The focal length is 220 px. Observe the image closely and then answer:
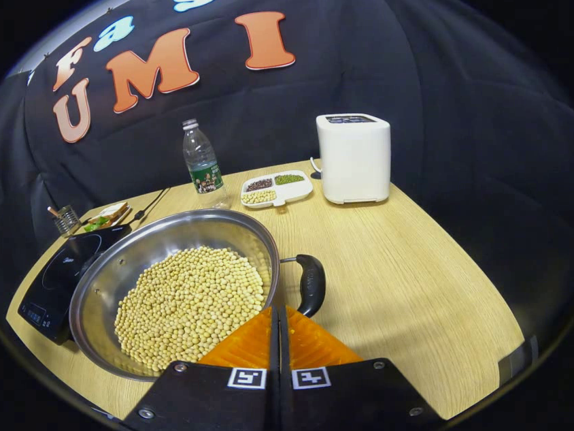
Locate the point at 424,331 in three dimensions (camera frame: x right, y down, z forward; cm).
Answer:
(13.9, 12.9, 15.4)

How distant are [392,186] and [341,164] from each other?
163mm

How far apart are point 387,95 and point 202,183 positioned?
0.68 m

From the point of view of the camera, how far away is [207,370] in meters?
0.06

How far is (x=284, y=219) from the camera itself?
38.6 centimetres

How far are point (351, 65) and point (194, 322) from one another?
84.4 cm

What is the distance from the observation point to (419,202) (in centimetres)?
76.9

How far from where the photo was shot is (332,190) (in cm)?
37.8

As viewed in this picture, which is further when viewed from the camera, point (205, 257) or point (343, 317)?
point (205, 257)

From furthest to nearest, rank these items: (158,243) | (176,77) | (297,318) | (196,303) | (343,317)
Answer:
(176,77)
(158,243)
(196,303)
(343,317)
(297,318)

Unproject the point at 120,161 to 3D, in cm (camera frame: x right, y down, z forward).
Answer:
(-63.6, -23.9, 62.9)

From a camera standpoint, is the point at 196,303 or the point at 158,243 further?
the point at 158,243

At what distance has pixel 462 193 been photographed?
1.869 ft

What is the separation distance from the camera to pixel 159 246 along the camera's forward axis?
0.29 metres

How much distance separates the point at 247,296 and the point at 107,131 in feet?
2.77

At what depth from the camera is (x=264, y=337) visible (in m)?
0.10

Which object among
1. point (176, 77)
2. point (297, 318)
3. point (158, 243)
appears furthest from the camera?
point (176, 77)

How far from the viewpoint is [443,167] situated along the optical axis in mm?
611

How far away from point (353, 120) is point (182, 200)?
0.48 metres

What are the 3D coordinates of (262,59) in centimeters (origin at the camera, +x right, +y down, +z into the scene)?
(-7.1, -56.6, 52.5)

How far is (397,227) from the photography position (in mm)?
309

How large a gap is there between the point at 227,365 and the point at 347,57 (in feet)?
2.77

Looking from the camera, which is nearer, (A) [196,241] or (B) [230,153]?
(A) [196,241]
